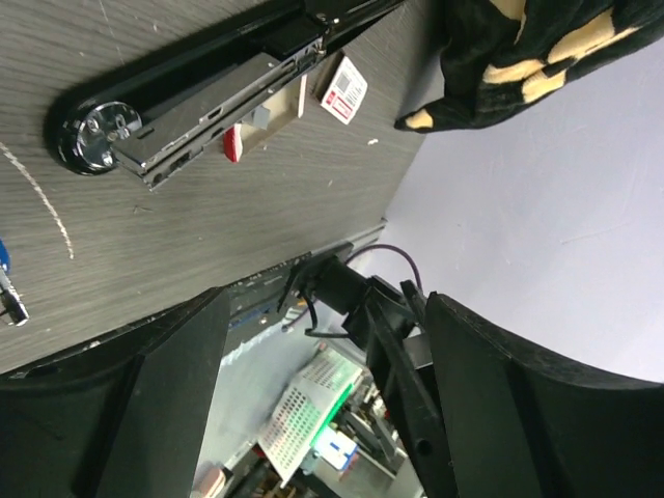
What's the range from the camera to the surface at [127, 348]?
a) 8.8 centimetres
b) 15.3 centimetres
a
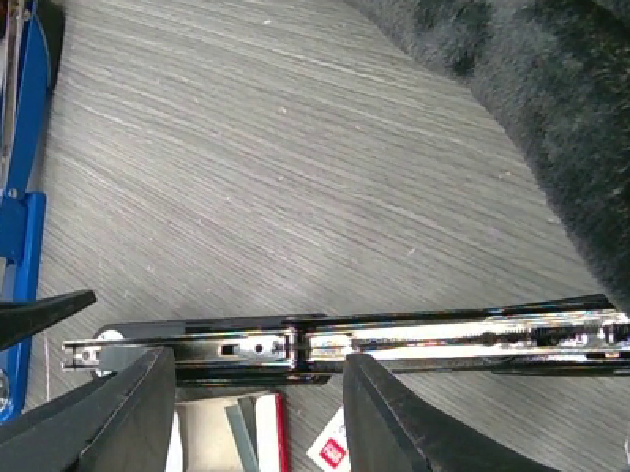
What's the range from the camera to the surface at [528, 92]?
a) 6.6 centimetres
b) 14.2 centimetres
b
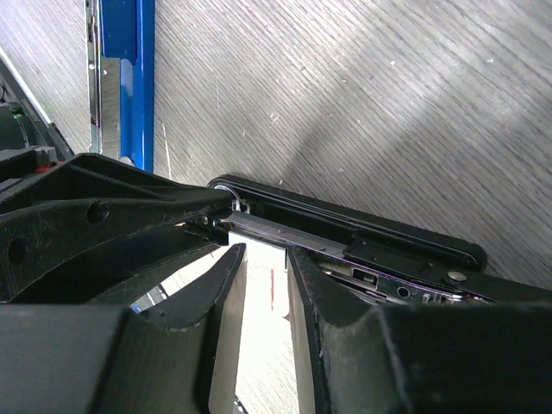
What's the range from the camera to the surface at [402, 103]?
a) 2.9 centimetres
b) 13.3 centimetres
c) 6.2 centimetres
b
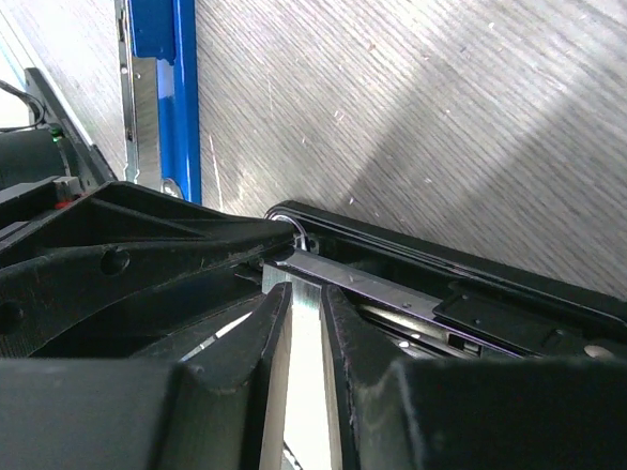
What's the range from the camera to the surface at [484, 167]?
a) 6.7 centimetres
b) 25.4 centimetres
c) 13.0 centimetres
c
